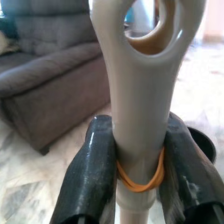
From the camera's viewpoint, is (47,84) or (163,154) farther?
(47,84)

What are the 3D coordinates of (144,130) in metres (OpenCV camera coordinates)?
(0.011, 0.006, 0.064)

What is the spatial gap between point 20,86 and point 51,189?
0.558m

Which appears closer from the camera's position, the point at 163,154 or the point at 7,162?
the point at 163,154

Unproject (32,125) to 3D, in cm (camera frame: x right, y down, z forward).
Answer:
(-42.4, 7.1, 104.4)

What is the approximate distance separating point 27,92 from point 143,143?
39.24 inches

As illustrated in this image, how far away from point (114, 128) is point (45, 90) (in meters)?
1.020

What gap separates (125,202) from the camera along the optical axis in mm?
91

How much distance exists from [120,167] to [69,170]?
0.73 inches

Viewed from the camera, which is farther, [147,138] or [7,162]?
[7,162]

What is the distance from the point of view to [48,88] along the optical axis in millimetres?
1030

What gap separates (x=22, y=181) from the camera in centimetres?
111.4

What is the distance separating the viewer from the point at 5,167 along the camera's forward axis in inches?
48.35

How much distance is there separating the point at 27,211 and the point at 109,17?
3.652 ft

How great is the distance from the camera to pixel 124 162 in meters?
0.071

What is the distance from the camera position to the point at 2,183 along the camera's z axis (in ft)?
3.693

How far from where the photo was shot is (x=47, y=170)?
1.145 metres

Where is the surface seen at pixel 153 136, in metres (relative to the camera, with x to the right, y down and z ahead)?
(0.014, 0.008, 0.066)

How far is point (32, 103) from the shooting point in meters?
0.991

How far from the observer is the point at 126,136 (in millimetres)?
67
